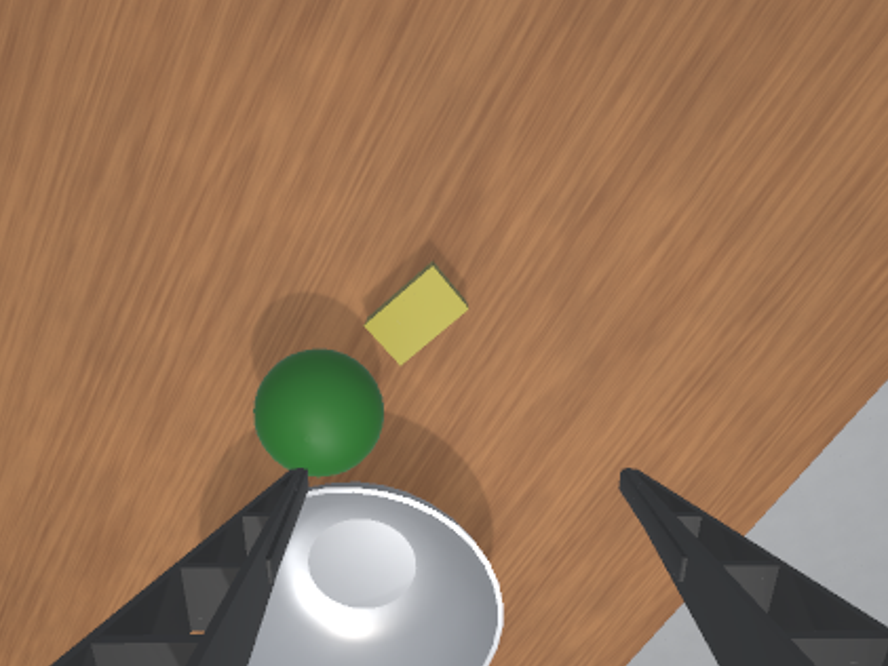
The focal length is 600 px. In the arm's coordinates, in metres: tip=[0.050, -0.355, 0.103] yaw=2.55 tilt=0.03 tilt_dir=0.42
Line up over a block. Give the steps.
Block: at (416, 312)
Where the gripper would land: (447, 309)
Gap right in the picture ~ -0.016 m
Gap up in the picture ~ -0.002 m
Picture right, in the arm's axes = (cos(yaw), sin(yaw)) = (cos(2.55), sin(2.55)) = (-0.830, 0.558)
Picture up, in the arm's axes = (-sin(yaw), cos(yaw)) = (-0.558, -0.830)
Move = gap right * picture right + gap up * picture up = -0.016 * (-0.830, 0.558) + (-0.002) * (-0.558, -0.830) = (0.014, -0.007) m
Target = tip + move = (0.050, -0.355) + (0.014, -0.007) = (0.064, -0.362) m
Length of the move = sqrt(0.014**2 + (-0.007)**2) = 0.016 m
Lined up before the move (within 0.02 m)? 0.016 < 0.02, so yes
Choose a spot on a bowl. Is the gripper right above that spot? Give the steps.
Bowl: at (374, 612)
Where the gripper would land: (447, 309)
Gap right in the picture ~ -0.043 m
Gap up in the picture ~ -0.206 m
Picture right, in the arm's axes = (cos(yaw), sin(yaw)) = (cos(2.55), sin(2.55)) = (-0.830, 0.558)
Picture up, in the arm's axes = (-sin(yaw), cos(yaw)) = (-0.558, -0.830)
Move = gap right * picture right + gap up * picture up = -0.043 * (-0.830, 0.558) + (-0.206) * (-0.558, -0.830) = (0.151, 0.147) m
Target = tip + move = (0.050, -0.355) + (0.151, 0.147) = (0.201, -0.208) m
Length of the move = sqrt(0.151**2 + 0.147**2) = 0.211 m
Lined up (within 0.02 m)? 0.211 >= 0.02, so no
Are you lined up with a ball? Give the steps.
Ball: at (319, 412)
Where the gripper would land: (447, 309)
Gap right in the picture ~ -0.059 m
Gap up in the picture ~ -0.039 m
Picture right, in the arm's axes = (cos(yaw), sin(yaw)) = (cos(2.55), sin(2.55)) = (-0.830, 0.558)
Picture up, in the arm's axes = (-sin(yaw), cos(yaw)) = (-0.558, -0.830)
Move = gap right * picture right + gap up * picture up = -0.059 * (-0.830, 0.558) + (-0.039) * (-0.558, -0.830) = (0.071, -0.001) m
Target = tip + move = (0.050, -0.355) + (0.071, -0.001) = (0.121, -0.356) m
Length of the move = sqrt(0.071**2 + (-0.001)**2) = 0.071 m
Lined up (within 0.02 m)? 0.071 >= 0.02, so no
